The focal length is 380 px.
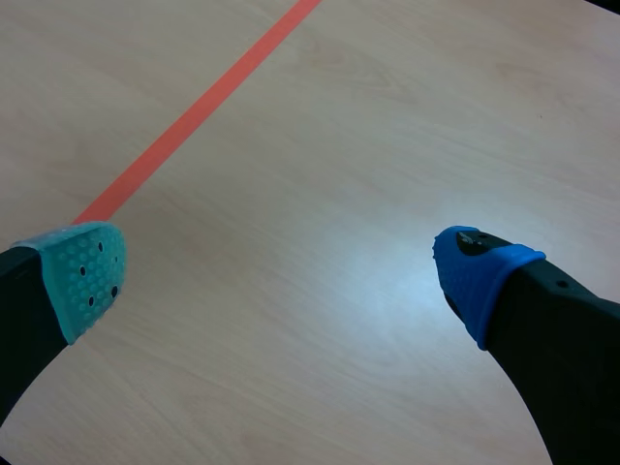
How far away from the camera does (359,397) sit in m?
0.266

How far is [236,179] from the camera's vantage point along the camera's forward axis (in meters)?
0.323

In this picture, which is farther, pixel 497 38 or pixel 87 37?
pixel 497 38

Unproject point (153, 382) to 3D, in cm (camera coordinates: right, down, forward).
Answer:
(-11.0, 10.2, 25.3)

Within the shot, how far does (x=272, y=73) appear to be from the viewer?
37.6 cm

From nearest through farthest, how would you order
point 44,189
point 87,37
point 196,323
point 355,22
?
point 196,323 < point 44,189 < point 87,37 < point 355,22

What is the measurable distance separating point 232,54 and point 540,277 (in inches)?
14.93

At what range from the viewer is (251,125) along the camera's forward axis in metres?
0.347

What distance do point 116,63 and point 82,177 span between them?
12.9 centimetres

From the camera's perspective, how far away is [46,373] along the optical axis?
24.7 cm

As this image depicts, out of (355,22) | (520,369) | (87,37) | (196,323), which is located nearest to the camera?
(520,369)

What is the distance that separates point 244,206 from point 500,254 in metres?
0.251

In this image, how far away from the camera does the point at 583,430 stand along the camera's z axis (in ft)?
0.214

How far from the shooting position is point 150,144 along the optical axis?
1.072ft

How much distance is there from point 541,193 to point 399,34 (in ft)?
0.751

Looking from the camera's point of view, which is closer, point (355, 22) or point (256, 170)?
point (256, 170)

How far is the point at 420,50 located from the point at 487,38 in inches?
3.57

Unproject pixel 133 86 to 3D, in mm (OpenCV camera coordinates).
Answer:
(-171, -134, 350)

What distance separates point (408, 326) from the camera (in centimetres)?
29.0

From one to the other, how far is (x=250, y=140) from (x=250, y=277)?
0.127m

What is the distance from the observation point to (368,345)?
0.281 metres

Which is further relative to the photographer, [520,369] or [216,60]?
[216,60]

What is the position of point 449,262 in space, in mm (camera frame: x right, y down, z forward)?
(36, 8, 102)
